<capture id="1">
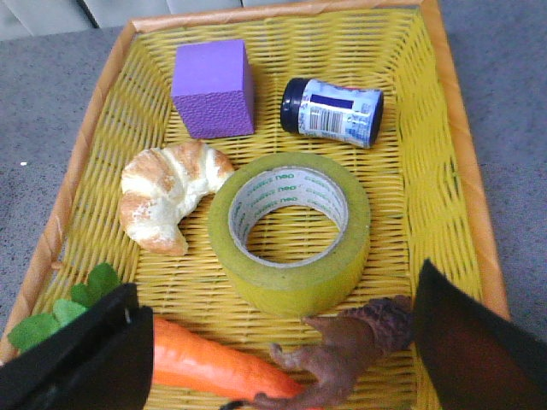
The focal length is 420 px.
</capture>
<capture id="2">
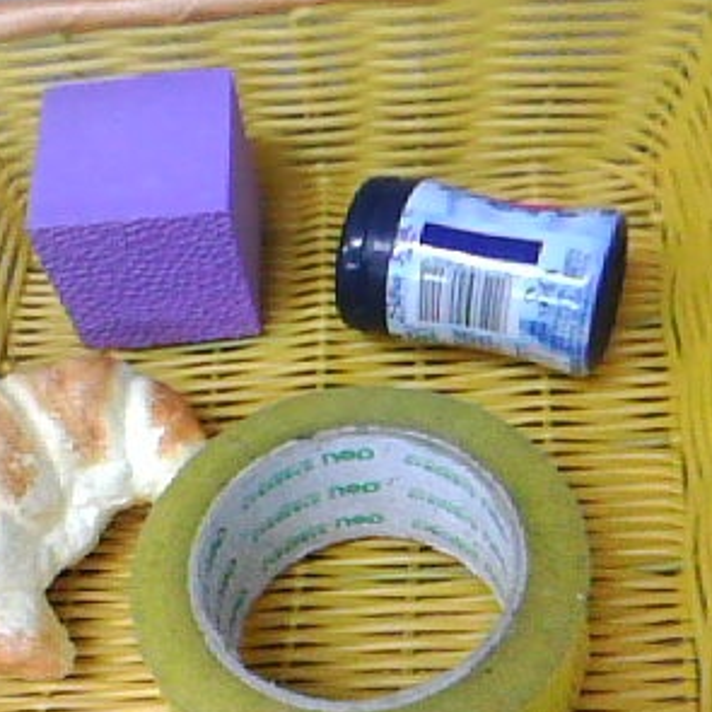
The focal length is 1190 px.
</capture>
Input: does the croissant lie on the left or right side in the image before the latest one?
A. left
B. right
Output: A. left
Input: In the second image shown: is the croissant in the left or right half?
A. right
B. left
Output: B. left
